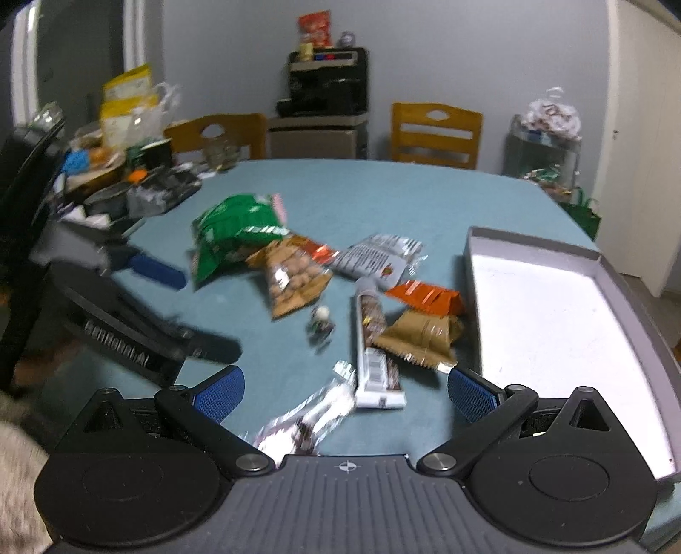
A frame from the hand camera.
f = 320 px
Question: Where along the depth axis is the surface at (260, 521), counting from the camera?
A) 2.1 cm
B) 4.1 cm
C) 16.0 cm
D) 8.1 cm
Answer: B)

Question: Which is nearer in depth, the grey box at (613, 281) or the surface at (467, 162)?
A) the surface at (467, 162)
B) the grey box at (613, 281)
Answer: B)

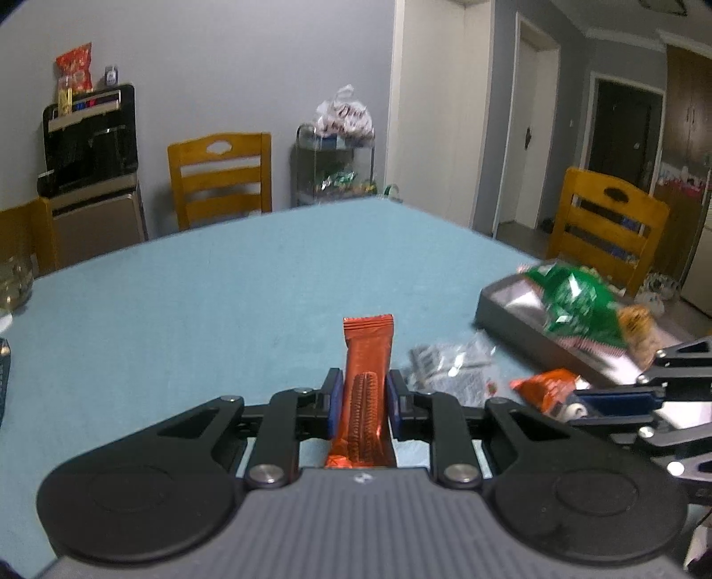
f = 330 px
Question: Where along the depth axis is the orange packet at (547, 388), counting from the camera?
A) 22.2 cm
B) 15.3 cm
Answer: A)

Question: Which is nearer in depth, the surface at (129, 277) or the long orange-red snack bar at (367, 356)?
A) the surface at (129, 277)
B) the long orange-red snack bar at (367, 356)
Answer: B)

